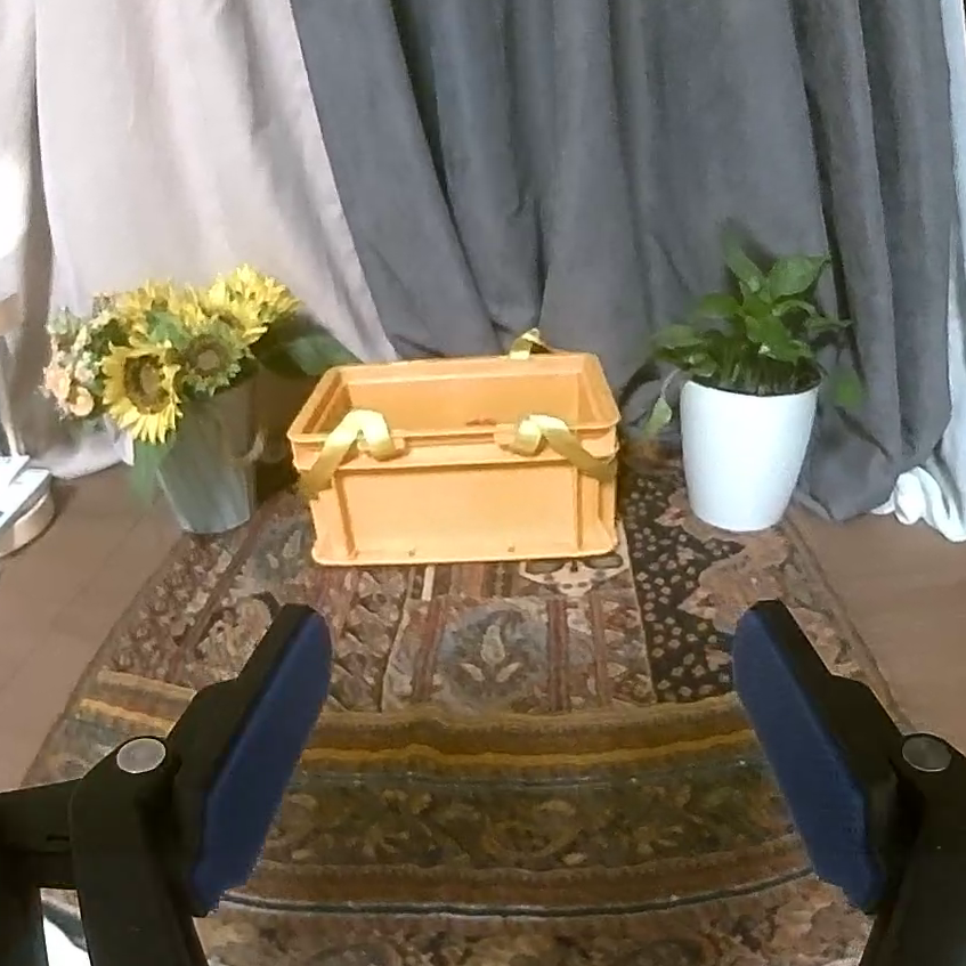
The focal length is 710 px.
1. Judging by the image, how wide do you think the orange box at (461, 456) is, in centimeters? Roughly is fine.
28 cm.
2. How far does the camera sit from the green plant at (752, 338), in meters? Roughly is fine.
0.60 m.
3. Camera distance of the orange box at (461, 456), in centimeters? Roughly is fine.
61 cm.
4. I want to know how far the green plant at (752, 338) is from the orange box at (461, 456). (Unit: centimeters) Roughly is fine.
28 cm.
